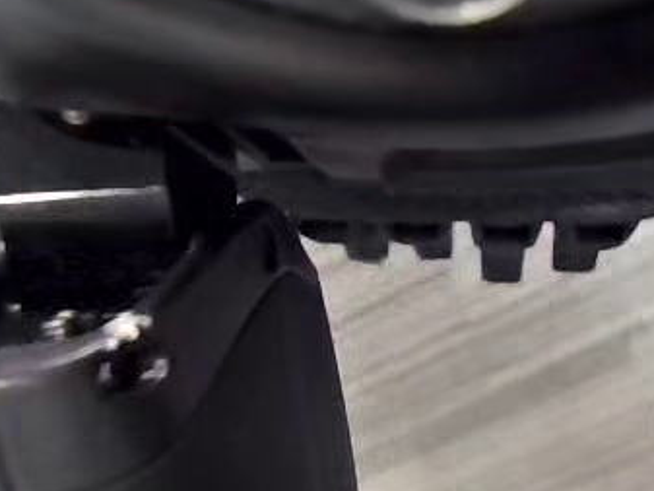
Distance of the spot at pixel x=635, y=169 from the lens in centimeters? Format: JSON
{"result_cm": 6.2}
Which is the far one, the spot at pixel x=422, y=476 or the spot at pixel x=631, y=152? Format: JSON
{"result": "spot at pixel x=422, y=476"}
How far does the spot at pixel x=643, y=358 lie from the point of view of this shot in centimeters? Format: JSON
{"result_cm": 46.8}
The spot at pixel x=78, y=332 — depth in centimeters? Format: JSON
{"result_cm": 5.6}
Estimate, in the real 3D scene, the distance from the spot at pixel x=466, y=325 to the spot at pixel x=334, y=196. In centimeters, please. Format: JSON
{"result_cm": 49.7}
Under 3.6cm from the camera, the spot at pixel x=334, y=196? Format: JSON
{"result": false}
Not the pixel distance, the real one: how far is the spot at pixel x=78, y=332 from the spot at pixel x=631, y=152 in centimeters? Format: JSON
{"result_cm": 5.7}
